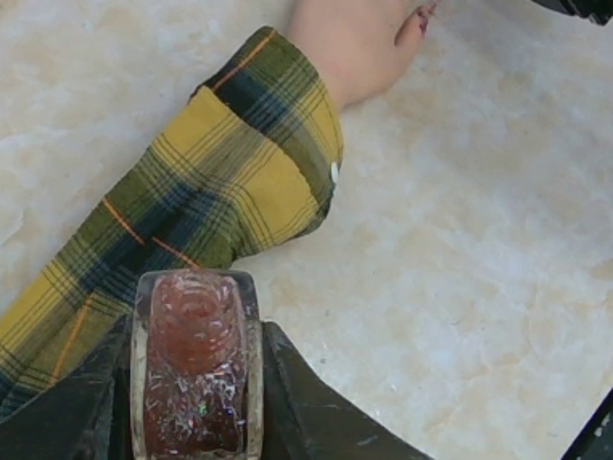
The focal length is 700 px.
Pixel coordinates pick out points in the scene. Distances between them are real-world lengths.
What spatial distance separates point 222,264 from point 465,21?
0.288m

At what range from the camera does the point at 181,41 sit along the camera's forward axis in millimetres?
459

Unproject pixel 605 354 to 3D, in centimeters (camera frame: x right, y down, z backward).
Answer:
(17.9, 7.7, -45.3)

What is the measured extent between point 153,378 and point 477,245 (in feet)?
1.217

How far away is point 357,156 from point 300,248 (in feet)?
0.258

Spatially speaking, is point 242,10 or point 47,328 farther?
point 242,10

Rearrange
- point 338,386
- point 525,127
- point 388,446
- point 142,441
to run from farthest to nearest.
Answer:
point 525,127, point 338,386, point 142,441, point 388,446

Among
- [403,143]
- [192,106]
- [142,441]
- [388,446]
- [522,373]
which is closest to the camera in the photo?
[388,446]

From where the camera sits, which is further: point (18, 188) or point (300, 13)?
point (300, 13)

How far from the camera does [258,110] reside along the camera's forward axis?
0.382 metres

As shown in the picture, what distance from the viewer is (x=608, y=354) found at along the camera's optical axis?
454 mm

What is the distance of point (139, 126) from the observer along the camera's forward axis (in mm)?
425

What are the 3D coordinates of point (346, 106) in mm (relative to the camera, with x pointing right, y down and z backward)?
(25, -81, -473)

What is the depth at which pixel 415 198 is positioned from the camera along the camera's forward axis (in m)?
0.460

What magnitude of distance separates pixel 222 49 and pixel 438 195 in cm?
17.1

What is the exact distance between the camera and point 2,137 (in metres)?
0.395

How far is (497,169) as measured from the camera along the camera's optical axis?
488mm

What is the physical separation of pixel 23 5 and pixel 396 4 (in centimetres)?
24.7

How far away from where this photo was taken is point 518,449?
0.412 meters

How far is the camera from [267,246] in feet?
1.247

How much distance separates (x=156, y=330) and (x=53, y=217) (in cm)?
29.6

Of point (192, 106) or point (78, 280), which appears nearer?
point (78, 280)

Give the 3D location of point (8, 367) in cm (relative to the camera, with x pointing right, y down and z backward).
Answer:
(-14.0, 6.5, -30.9)
